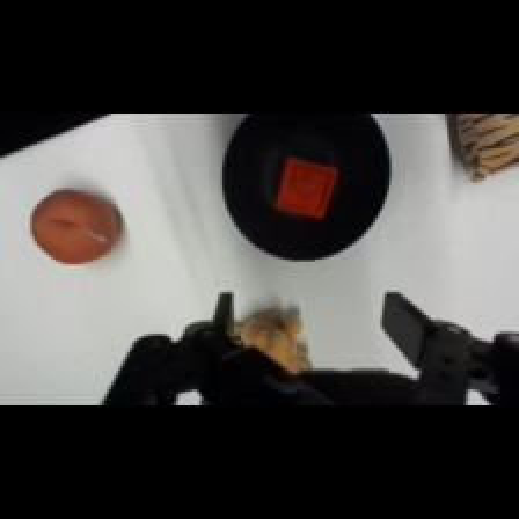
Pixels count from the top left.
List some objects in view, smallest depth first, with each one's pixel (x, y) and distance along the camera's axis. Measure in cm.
- tiger striped plush toy: [490, 142], 27.9 cm
- red square block: [306, 188], 30.7 cm
- orange round plush toy: [70, 225], 31.5 cm
- black bowl: [256, 156], 34.0 cm
- tan plush toy: [274, 334], 35.0 cm

